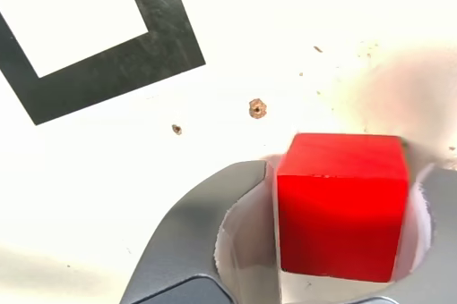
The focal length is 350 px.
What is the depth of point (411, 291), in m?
0.062
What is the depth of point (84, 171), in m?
0.178
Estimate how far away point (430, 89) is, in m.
0.126
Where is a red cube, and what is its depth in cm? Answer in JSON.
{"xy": [340, 182], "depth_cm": 10.6}
